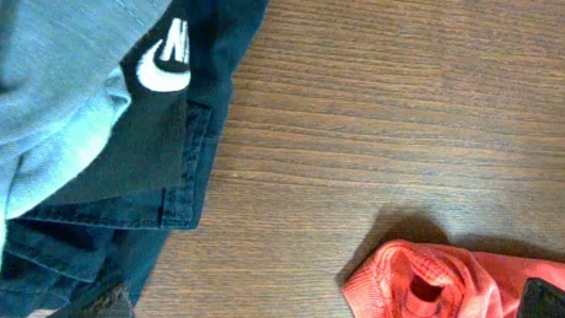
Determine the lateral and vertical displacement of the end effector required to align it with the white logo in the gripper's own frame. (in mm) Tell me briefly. You'd go 54 mm left and 38 mm up.
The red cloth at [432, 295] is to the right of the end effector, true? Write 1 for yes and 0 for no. 1
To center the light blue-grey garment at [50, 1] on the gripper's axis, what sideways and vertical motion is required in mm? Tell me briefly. You'd go 61 mm left and 65 mm up.
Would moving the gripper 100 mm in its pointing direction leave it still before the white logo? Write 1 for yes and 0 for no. 0
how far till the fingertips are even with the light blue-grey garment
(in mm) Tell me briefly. I'd say 24 mm.
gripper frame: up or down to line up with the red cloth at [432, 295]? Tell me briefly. Move down.
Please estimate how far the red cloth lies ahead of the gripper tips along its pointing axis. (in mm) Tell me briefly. About 76 mm along the axis.
